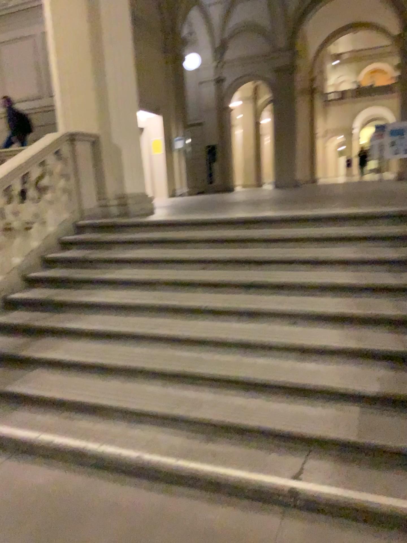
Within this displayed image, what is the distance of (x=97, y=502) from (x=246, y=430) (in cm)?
93

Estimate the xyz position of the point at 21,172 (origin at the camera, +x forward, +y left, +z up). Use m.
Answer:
(4.55, 1.84, 0.95)

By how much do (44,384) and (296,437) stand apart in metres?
1.82

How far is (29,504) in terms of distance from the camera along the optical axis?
244 cm

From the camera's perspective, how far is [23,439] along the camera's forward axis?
2936 millimetres

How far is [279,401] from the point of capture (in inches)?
107

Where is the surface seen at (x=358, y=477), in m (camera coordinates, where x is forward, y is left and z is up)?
(2.28, -0.79, -1.07)

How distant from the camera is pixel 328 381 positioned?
277 centimetres

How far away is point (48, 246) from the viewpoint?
493 centimetres

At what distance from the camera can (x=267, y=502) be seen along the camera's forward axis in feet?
7.72

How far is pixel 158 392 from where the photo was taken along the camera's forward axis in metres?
2.97

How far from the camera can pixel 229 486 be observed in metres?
2.44

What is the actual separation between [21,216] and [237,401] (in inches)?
120

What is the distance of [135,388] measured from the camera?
3031 millimetres

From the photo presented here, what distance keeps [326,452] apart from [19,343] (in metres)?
2.45

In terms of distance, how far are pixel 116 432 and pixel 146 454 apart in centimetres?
30

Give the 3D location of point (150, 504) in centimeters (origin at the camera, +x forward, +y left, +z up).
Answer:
(239, 28, -127)
